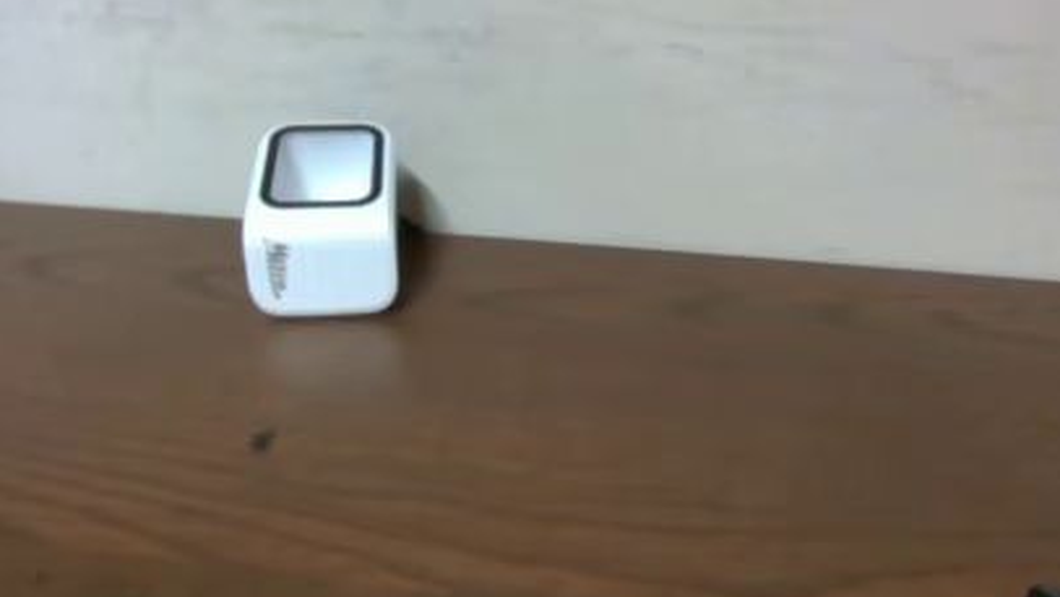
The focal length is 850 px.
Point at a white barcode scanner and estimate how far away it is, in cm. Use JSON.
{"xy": [321, 212], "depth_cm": 49.0}
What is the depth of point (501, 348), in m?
0.490
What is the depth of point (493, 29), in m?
0.559
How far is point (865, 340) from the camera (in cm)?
51.1
